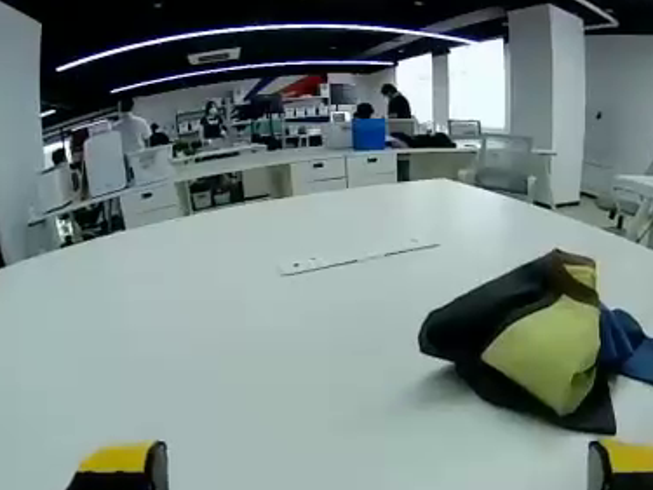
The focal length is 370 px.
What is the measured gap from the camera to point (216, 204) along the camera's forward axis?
4496 mm

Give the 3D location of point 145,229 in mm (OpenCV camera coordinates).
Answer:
(-539, -60, 1002)

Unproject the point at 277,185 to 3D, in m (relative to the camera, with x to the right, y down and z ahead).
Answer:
(-0.385, -0.466, 2.850)

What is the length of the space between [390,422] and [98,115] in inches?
275.36

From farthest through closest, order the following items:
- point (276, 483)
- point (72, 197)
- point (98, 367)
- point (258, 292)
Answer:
point (72, 197) > point (258, 292) > point (98, 367) > point (276, 483)

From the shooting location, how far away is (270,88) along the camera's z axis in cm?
660.7

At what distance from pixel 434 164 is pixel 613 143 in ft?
9.68

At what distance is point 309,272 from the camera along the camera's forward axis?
1.909 feet

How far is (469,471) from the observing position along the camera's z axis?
20.9 cm

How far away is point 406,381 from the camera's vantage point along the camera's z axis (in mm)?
315

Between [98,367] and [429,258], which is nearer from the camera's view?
[98,367]

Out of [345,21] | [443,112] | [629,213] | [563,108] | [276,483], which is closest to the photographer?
[276,483]

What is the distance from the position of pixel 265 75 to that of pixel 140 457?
24.173 feet

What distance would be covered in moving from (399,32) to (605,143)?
3.59 m

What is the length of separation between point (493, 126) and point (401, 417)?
5.86 metres

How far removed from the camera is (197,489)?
0.21 m

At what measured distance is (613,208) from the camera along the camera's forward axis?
248.4 cm

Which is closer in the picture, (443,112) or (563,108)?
(563,108)

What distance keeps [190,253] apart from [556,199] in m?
4.47

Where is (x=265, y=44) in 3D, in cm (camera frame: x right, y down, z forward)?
(-112.4, -344.6, 560.4)

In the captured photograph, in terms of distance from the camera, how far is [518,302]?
29.3 centimetres

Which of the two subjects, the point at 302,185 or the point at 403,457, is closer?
the point at 403,457

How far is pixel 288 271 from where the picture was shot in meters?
0.59
